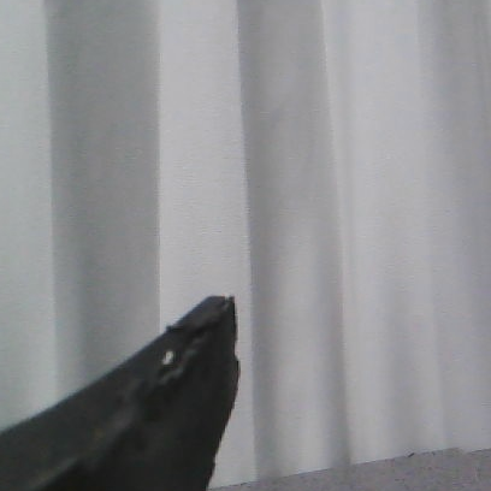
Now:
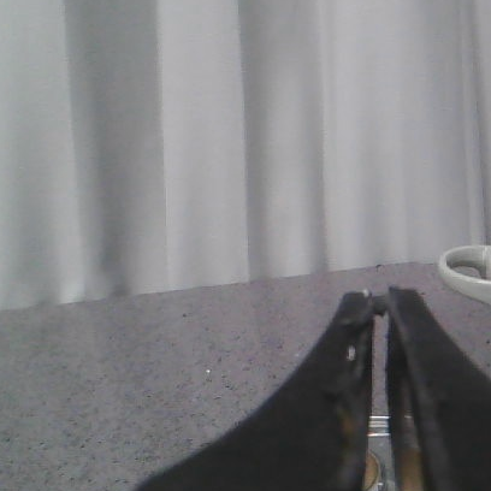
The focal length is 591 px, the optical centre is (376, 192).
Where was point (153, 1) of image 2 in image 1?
[153, 163]
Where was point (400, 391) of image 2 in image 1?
on the gripper
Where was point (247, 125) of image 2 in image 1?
[254, 294]
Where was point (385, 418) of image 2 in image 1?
moved
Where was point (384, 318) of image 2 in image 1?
on the gripper
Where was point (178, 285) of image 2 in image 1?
hidden
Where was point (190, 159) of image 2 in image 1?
hidden
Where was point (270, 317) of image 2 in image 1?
out of view
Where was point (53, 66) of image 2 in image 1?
[37, 241]
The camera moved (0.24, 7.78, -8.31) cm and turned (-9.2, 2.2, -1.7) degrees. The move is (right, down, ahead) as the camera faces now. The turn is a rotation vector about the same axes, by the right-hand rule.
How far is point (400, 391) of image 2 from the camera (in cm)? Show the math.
Same point in image 1: it moves with the camera, so can't triangulate
Depth by eye ≈ 9.1 cm
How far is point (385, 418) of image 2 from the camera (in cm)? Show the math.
Same point in image 1: it moved, so can't triangulate
Depth by eye ≈ 10.8 cm
